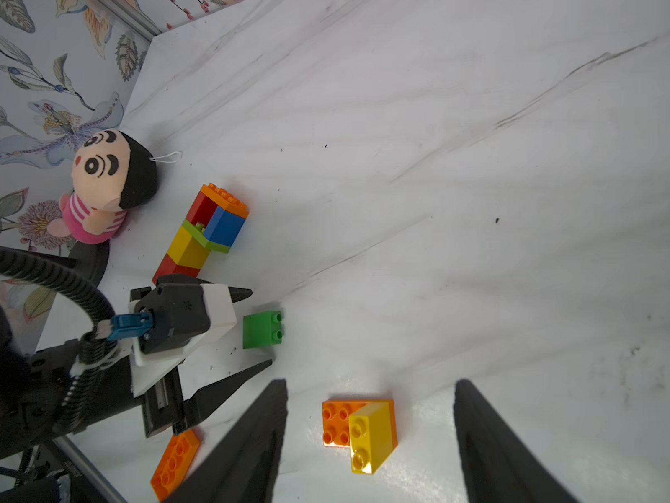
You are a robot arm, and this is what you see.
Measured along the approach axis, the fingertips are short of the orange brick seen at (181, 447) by 112 millimeters.
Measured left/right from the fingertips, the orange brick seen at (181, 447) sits 202 millimeters to the left.
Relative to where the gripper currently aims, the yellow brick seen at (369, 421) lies 1 millimeter to the left and 99 millimeters down.
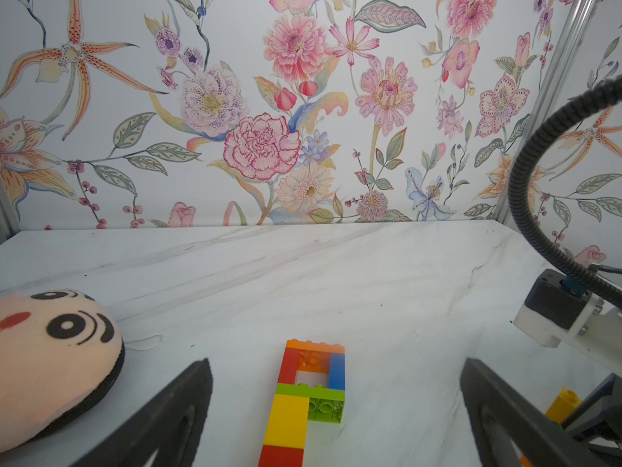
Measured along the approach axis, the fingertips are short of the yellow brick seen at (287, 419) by 62 millimeters.
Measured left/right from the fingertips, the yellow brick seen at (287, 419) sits 41 millimeters to the left.
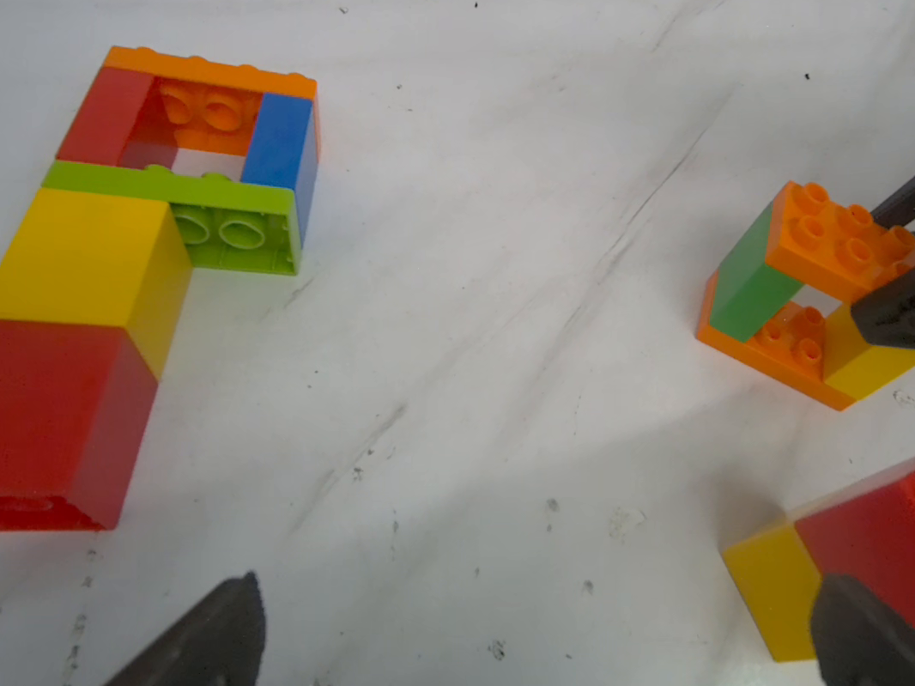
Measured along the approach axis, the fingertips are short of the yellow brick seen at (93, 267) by 71 millimeters.
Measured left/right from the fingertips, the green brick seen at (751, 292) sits 70 millimeters to the right.
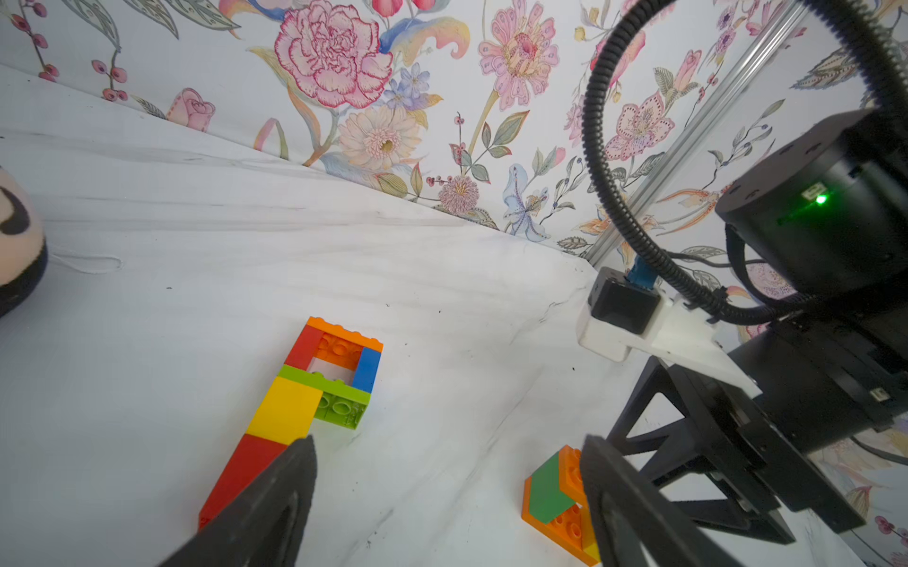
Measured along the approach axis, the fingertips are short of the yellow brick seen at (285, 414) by 74 millimeters.
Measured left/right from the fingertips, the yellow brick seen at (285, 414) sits 99 millimeters to the left.
